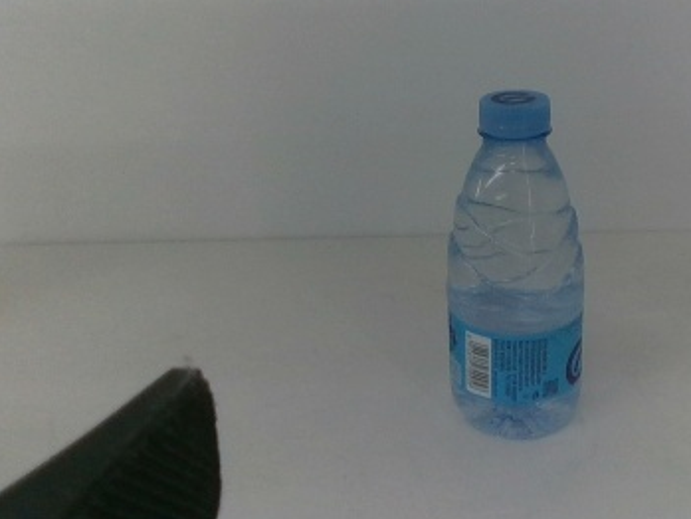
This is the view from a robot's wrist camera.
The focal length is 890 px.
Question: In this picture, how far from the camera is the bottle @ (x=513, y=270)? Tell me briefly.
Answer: The distance between the lens and the bottle @ (x=513, y=270) is 39.5 centimeters.

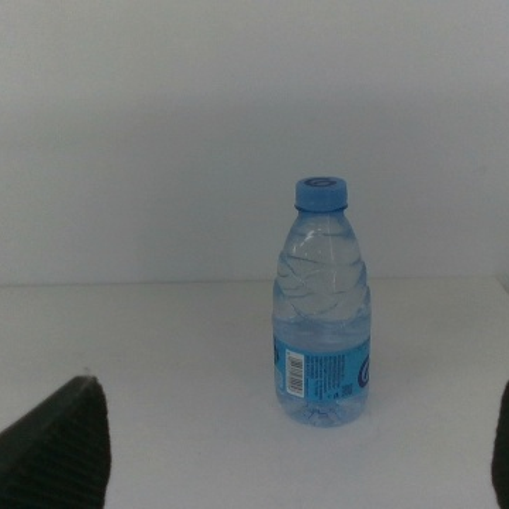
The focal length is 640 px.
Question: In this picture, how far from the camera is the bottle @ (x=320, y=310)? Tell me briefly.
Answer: The distance between the lens and the bottle @ (x=320, y=310) is 39.5 centimeters.

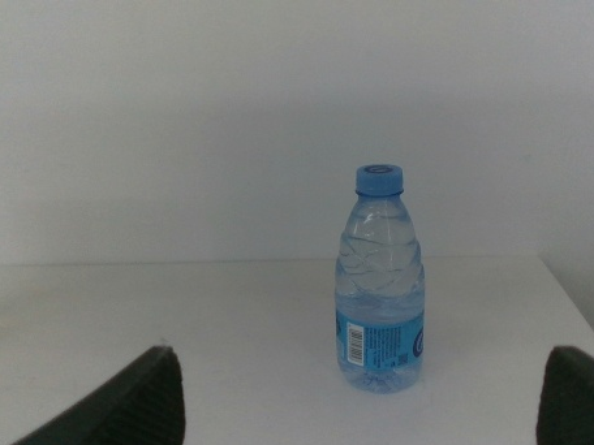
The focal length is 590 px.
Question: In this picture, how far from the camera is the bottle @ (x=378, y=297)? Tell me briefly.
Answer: The distance between the lens and the bottle @ (x=378, y=297) is 39.7 centimeters.

